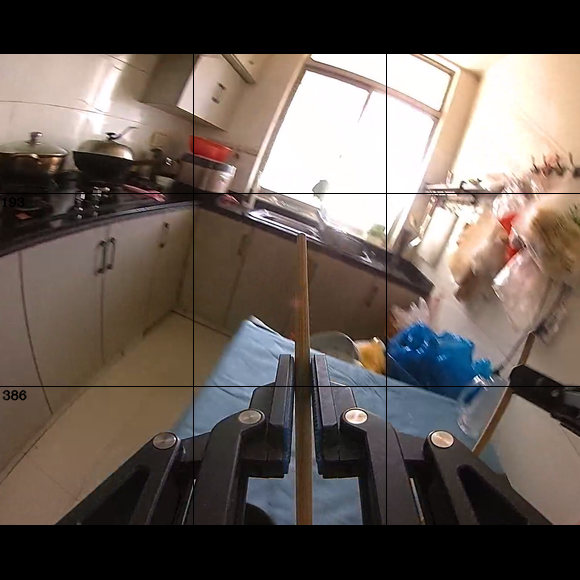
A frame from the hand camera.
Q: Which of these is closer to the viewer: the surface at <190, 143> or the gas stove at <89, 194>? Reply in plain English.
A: In the comparison between the surface at <190, 143> and the gas stove at <89, 194>, the closer to the camera is the gas stove at <89, 194>.
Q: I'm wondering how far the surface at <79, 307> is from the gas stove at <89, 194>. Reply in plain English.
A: The Euclidean distance from the gas stove at <89, 194> to the surface at <79, 307> measures 41.9 cm.
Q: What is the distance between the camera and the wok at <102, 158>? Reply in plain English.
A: The camera is separated from the wok at <102, 158> by 81.2 cm.
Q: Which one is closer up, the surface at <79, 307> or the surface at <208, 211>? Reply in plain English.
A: Of the surface at <79, 307> and the surface at <208, 211>, nearest the camera position is the surface at <79, 307>.
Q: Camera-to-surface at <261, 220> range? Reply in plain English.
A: The surface at <261, 220> has a depth from the camera of 151.4 cm.
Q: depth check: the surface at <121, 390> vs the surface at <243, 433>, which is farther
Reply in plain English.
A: Ranking the surface at <121, 390> and the surface at <243, 433> by depth, the farther comes out as the surface at <121, 390>.
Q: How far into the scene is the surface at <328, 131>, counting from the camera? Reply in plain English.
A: The z-distance from the camera to the surface at <328, 131> is 185.5 cm.
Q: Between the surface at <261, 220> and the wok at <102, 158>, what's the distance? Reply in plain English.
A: The direct distance between the surface at <261, 220> and the wok at <102, 158> works out to 91.9 cm.
